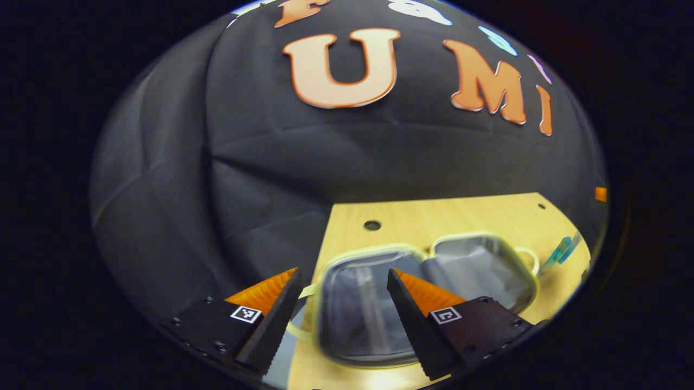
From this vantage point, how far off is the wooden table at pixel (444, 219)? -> 52.3 cm
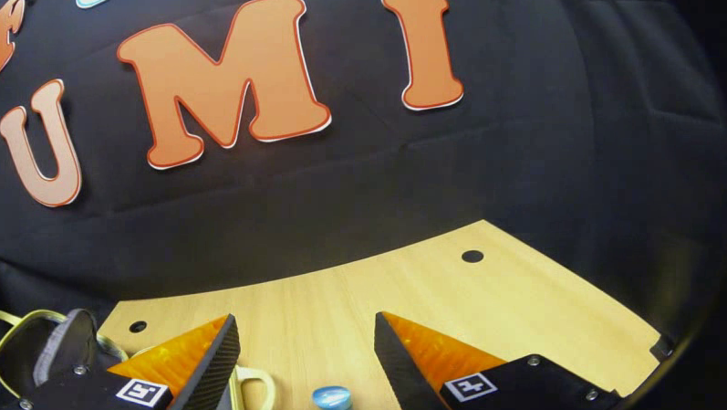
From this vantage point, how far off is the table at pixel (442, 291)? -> 55.7 cm
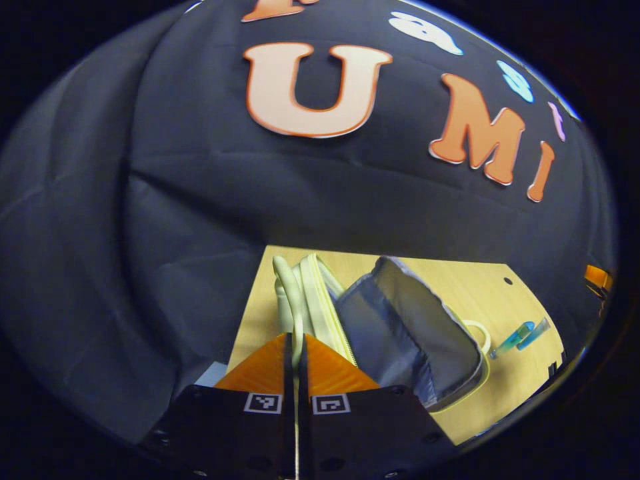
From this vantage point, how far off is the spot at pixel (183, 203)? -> 51.2 cm
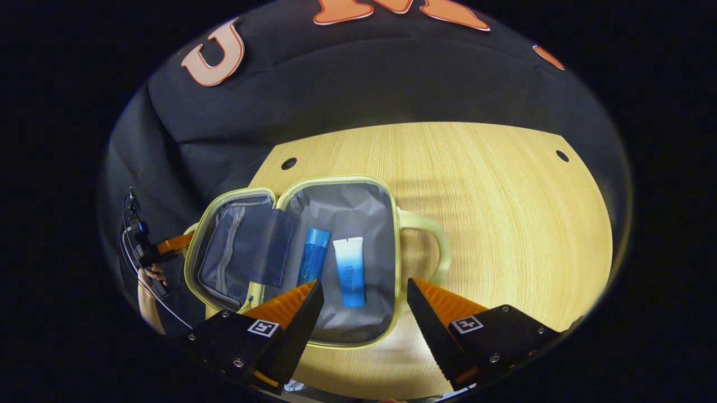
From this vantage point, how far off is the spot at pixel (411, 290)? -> 13.3 cm
